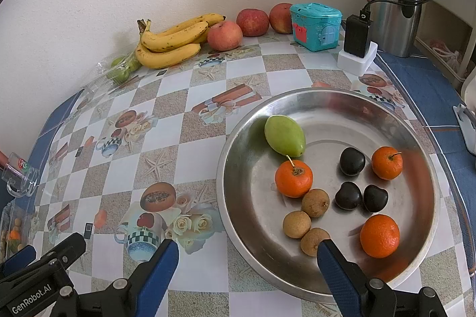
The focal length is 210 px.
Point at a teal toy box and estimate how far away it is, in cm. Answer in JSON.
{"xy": [315, 22], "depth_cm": 24.8}
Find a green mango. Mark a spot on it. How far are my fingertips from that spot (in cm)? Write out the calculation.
Where the fingertips would meet: pixel (248, 244), depth ~ 12.9 cm
Green mango: pixel (285, 135), depth ~ 19.7 cm
Ahead = object depth - fingertip depth = 19.7 - 12.9 = 6.8 cm
Right of the fingertips ~ 3.7 cm
Down from the fingertips ~ -8.7 cm
Distance = sqrt(ahead**2 + right**2 + down**2) = sqrt(6.8**2 + 3.7**2 + (-8.7)**2) = 11.6 cm
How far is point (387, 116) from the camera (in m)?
0.191
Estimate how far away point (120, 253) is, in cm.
20.7
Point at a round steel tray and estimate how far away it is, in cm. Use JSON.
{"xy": [335, 120], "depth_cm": 22.7}
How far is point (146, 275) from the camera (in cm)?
7.6
